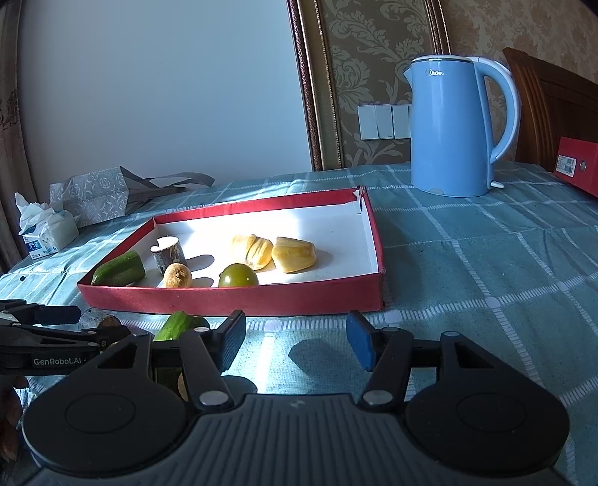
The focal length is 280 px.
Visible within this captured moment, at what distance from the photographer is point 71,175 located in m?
0.823

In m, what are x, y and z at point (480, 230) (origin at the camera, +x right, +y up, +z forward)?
(0.219, 0.021, 0.282)

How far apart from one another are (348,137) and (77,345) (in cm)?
68.1

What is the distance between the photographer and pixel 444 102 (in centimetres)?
34.5

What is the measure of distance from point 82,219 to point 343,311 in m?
0.659

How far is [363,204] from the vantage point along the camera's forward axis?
13.13 inches

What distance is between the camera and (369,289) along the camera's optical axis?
187 mm

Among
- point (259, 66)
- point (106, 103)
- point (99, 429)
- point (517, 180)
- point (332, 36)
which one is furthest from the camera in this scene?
point (106, 103)

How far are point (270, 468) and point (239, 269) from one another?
0.188 m

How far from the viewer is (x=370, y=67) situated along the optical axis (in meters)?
0.570

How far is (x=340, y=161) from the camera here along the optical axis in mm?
677

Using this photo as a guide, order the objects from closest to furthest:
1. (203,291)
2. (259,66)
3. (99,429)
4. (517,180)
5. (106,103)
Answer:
(99,429) < (203,291) < (517,180) < (259,66) < (106,103)

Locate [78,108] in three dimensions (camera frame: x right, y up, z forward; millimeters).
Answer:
(-811, 518, 704)

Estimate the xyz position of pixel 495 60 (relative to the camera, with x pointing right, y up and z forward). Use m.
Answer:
(0.605, 0.570, 0.536)

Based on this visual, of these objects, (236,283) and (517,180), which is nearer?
(236,283)

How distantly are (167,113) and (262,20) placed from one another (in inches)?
15.22

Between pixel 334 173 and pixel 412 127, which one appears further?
pixel 334 173

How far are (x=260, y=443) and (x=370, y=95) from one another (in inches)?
28.43

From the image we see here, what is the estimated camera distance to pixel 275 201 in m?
0.366

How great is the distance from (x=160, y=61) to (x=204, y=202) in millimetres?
530

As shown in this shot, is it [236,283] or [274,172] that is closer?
[236,283]

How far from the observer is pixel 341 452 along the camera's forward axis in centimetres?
4.1

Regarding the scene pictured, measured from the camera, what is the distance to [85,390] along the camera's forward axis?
0.047 metres
